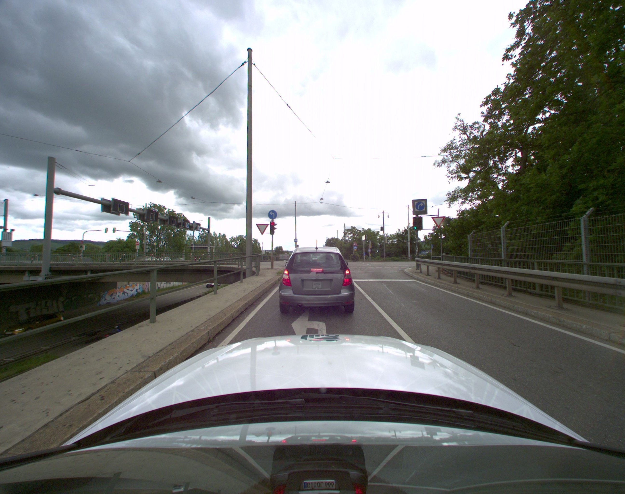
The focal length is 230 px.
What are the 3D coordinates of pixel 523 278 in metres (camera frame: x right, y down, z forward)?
(5.30, 0.83, 5.99)

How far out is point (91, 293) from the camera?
35.0 m

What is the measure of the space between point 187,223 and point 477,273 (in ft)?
117

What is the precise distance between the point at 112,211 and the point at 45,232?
5.37 meters

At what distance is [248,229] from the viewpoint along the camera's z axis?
11740mm

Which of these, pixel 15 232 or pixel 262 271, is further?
pixel 15 232

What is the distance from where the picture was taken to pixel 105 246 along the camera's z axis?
189ft

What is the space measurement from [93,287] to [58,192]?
2543 centimetres

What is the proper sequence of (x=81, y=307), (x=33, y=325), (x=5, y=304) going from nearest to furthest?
(x=33, y=325), (x=5, y=304), (x=81, y=307)

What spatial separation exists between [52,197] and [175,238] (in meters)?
64.9

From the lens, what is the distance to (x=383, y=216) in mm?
29435

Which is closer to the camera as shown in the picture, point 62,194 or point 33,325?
point 62,194

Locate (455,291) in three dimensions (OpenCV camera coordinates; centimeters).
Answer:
(468, 154, 791)

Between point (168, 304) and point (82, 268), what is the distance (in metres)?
21.5

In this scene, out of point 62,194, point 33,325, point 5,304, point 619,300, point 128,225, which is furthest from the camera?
point 128,225

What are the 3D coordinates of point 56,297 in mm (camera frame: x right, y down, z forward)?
(-33692, 6646, 30285)

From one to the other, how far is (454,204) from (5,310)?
1848 inches

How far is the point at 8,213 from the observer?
128 ft

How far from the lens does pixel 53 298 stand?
98.3 feet

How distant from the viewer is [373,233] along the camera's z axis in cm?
5723

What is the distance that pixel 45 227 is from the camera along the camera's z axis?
1656 centimetres

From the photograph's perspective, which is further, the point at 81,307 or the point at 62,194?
the point at 81,307

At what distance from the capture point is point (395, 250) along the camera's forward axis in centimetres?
5135
